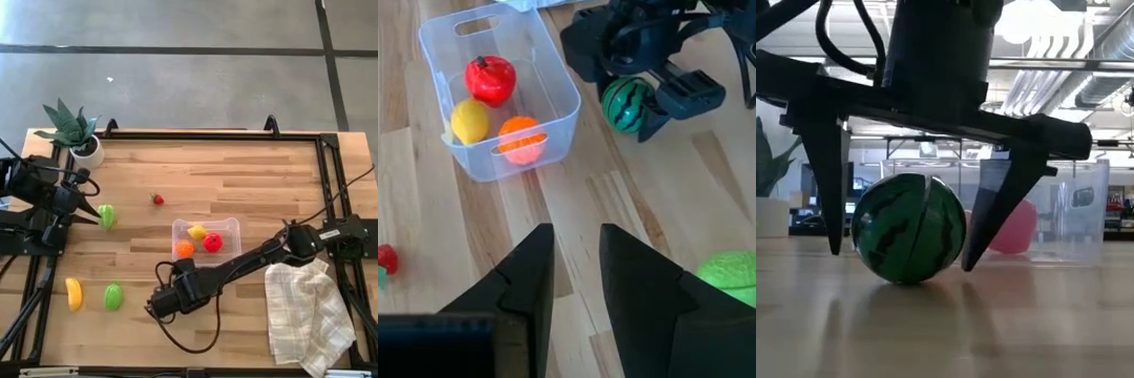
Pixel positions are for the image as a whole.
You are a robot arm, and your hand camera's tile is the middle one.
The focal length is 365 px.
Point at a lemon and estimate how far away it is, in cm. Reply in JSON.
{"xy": [470, 121], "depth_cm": 38.7}
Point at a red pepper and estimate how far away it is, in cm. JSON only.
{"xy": [489, 78], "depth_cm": 40.8}
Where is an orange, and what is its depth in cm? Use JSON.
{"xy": [525, 142], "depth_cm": 35.1}
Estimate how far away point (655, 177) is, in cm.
39.7
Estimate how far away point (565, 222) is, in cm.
37.6
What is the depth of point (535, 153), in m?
0.377
